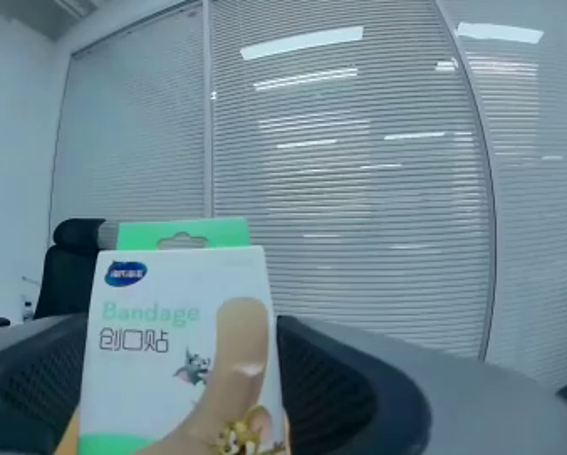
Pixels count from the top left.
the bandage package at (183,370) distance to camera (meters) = 0.071
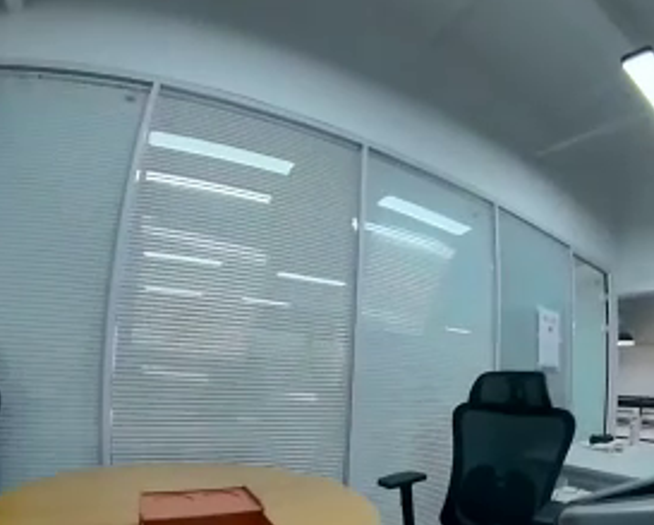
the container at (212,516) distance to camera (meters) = 0.577
